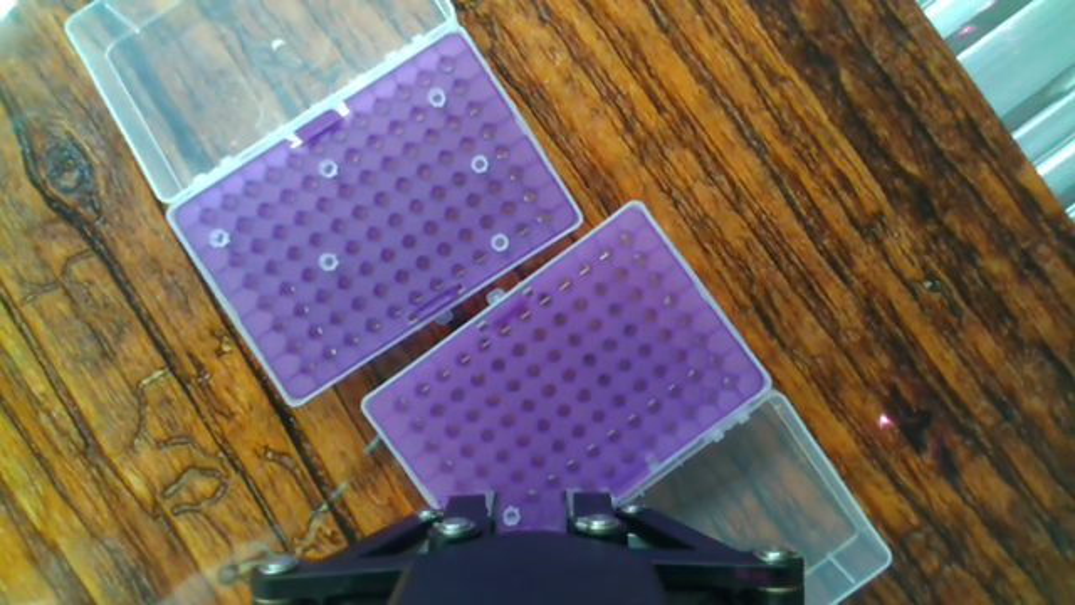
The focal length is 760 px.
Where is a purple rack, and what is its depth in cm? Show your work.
Location: (598, 375)
Opposite edges: (429, 499), (708, 296)
Apparent size = √((708 − 429)² + (499 − 296)²) = 345 px
Actual size ≈ 12.0 cm
Depth = focal length × actual size / apparent size = 760 × 12.0 / 345 = 26.4 cm
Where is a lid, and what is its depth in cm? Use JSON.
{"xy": [219, 73], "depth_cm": 30.7}
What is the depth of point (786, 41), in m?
0.312
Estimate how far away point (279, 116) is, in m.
0.308
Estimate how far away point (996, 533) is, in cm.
31.6
